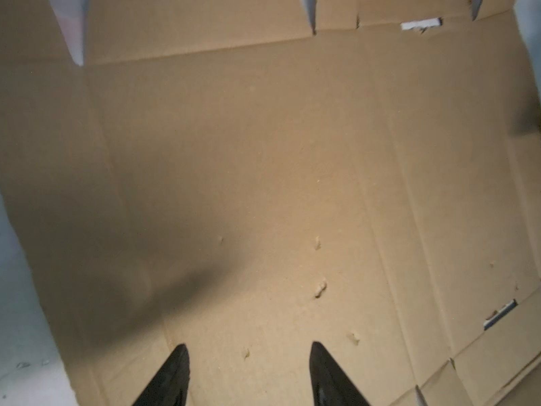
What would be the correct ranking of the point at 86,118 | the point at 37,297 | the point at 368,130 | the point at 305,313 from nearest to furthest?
the point at 37,297 < the point at 86,118 < the point at 305,313 < the point at 368,130

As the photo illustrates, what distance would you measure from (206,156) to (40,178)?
88mm

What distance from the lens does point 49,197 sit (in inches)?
4.29

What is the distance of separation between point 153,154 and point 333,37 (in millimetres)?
169

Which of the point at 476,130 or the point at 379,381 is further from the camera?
the point at 476,130

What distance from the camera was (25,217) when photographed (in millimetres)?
104

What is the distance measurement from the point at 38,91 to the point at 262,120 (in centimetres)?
12.9

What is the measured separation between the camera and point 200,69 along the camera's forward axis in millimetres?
152

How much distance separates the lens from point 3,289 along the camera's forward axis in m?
0.096

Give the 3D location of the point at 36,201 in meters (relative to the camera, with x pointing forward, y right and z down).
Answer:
(0.107, -0.123, -0.001)

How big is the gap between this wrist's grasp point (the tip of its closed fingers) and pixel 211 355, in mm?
58

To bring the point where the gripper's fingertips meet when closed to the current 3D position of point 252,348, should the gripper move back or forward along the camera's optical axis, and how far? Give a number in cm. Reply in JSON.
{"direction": "forward", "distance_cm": 5.3}

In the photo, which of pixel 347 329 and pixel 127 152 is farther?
pixel 347 329

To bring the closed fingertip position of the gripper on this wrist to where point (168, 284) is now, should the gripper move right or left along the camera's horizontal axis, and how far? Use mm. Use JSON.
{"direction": "left", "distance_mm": 50}

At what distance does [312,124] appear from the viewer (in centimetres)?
18.1

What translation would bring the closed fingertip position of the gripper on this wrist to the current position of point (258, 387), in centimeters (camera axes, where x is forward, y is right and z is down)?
(5.1, 0.3, 5.4)

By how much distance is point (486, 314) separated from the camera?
23.7cm

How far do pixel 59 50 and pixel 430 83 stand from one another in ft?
0.961

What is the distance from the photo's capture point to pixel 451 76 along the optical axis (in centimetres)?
25.6

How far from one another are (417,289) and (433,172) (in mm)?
101

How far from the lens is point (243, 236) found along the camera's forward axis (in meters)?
0.149

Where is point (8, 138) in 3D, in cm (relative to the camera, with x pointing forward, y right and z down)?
(10.6, -13.5, -3.2)

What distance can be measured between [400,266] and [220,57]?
205mm

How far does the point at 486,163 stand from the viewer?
0.262 metres

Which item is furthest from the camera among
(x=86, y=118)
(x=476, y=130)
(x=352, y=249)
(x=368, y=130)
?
(x=476, y=130)

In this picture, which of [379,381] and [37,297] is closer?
[37,297]

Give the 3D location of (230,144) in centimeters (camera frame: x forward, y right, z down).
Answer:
(15.3, -2.8, -3.6)
